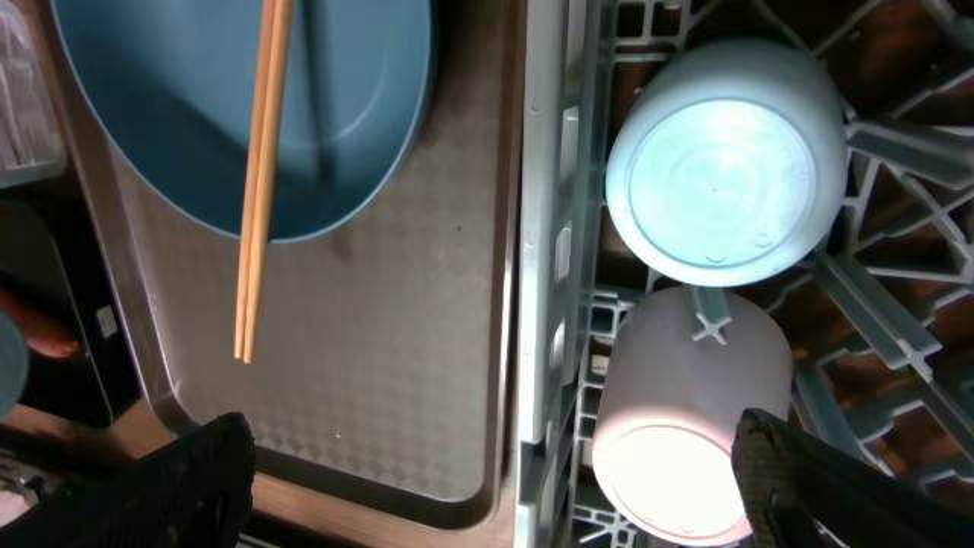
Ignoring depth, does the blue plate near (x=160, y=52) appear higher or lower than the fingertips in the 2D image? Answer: The blue plate near (x=160, y=52) is higher in the 2D image.
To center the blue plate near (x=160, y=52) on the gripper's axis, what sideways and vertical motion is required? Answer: You'd go 18.0 cm to the left and 6.9 cm up.
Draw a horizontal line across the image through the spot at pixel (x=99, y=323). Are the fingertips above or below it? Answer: The fingertips appear below the spot at pixel (x=99, y=323) in the image.
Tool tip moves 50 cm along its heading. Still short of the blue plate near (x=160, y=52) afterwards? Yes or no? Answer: no
